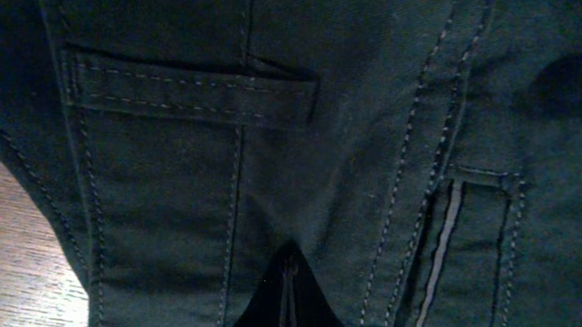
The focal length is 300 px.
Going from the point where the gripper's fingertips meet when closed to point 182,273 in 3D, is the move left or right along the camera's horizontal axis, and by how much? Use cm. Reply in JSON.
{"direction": "left", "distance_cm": 4.0}

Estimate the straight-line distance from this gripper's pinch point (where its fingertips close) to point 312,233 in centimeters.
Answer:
1.7

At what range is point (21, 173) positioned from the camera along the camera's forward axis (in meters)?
0.098

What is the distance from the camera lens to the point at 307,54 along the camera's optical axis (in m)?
0.092

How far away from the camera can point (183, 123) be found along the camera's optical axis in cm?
9.5

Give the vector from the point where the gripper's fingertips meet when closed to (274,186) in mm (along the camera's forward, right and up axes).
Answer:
(8, -5, 26)

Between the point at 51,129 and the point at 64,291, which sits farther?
the point at 64,291

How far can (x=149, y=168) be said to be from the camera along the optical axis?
99 millimetres

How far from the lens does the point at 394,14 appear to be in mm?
90

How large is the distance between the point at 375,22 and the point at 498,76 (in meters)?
0.045

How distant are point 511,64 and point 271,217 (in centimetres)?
9.4

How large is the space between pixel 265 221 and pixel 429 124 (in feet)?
0.213

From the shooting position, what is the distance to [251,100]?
94 millimetres

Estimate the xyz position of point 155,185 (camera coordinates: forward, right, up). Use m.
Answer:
(0.101, -0.047, -0.008)

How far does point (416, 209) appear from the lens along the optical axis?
0.103 m

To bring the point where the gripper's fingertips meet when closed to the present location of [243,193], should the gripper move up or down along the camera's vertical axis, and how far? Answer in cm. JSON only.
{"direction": "up", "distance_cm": 2.3}

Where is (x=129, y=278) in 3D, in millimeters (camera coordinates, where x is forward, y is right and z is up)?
(107, -60, -42)

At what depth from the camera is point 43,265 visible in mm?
115

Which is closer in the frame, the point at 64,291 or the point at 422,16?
the point at 422,16

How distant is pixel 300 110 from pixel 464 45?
0.055 metres

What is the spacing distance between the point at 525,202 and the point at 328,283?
7.6 cm

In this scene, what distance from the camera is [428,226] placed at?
0.348 ft

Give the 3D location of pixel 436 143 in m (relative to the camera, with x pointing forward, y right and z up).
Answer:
(0.099, 0.048, 0.007)

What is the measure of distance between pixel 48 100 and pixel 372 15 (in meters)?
0.105
